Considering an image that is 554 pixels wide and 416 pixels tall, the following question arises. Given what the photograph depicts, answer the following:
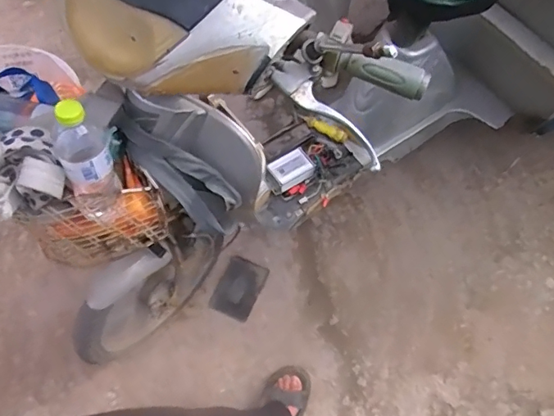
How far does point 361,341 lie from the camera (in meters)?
1.353

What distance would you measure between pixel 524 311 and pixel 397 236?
0.424 meters

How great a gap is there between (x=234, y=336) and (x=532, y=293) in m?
0.888

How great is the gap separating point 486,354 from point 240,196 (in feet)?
3.211

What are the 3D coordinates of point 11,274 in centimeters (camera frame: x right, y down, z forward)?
(-82.5, 20.8, 148.2)

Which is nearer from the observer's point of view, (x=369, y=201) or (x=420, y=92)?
(x=420, y=92)

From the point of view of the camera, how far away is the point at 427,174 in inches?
59.92

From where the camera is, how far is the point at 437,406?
4.301 ft

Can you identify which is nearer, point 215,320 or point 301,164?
point 301,164

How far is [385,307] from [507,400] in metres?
0.411

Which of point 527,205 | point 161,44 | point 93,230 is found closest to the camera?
point 161,44

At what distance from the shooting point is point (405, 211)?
4.886 feet

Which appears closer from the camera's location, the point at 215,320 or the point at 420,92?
the point at 420,92

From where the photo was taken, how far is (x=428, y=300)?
4.485ft

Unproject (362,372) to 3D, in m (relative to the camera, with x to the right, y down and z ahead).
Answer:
(0.239, 0.459, 1.331)

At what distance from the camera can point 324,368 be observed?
133.6cm

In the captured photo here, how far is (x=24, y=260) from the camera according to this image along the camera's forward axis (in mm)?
1502

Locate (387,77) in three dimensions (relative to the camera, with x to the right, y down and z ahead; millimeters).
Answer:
(119, -142, 516)

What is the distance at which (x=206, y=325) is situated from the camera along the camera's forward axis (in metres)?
1.390

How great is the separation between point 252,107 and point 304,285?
2.109ft

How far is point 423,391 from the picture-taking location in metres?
1.321

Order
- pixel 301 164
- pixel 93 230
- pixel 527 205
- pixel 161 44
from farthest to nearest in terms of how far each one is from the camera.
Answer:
1. pixel 527 205
2. pixel 301 164
3. pixel 93 230
4. pixel 161 44

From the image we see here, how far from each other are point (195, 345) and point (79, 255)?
62.8 cm
